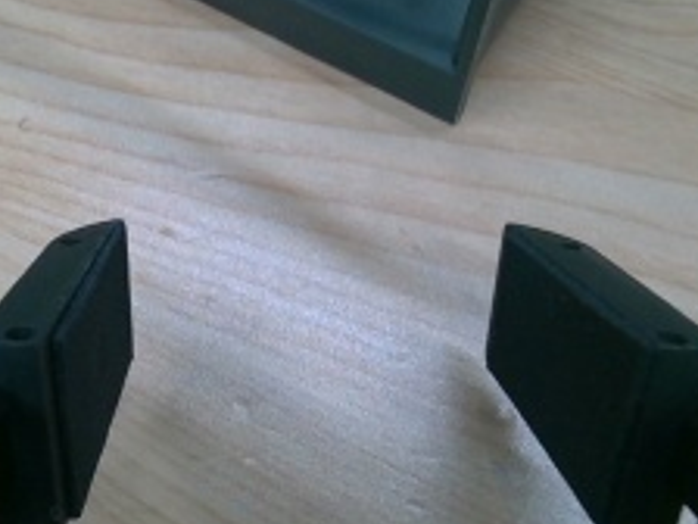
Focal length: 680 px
The camera sees the spot at (403, 428) at a depth of 11.2 centimetres.
Between the spot at (525, 304) and the spot at (649, 107), the one lying at greater depth is the spot at (649, 107).
In this photo, of the spot at (313, 329) and the spot at (534, 54), the more distant one is the spot at (534, 54).
